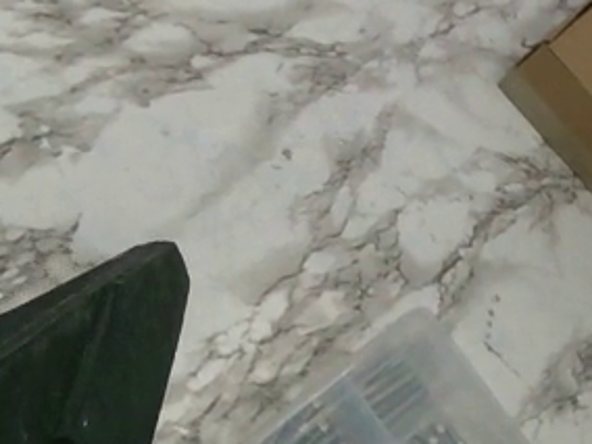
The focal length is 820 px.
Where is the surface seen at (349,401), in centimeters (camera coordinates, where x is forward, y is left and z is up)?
(44.0, -2.9, -9.4)

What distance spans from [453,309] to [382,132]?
0.131 metres

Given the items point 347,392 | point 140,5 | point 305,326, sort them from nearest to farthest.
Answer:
point 347,392 → point 305,326 → point 140,5

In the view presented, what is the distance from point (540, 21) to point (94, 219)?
42.8cm

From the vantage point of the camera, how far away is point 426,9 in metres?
0.631

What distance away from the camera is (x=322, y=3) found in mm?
588

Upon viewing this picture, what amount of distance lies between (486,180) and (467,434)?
18.7 centimetres

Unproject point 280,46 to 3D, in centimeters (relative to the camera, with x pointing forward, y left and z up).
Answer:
(55.5, 1.0, 11.8)

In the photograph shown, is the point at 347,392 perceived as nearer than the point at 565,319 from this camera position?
Yes

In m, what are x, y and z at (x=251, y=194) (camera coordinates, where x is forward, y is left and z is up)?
(0.499, 0.025, 0.017)

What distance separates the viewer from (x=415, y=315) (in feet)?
1.604

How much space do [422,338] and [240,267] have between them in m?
0.115

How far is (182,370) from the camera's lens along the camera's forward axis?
0.441 metres

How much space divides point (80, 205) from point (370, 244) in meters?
0.171

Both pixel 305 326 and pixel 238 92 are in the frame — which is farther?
pixel 238 92

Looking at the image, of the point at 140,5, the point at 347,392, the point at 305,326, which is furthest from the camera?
the point at 140,5

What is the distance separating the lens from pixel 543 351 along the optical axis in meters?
0.536

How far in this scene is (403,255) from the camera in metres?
0.524

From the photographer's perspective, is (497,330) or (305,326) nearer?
(305,326)

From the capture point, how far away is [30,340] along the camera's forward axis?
0.106 meters

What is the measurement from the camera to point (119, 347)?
13.2 cm

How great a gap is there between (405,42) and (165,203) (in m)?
0.235

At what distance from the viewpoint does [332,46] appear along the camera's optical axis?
57.5cm
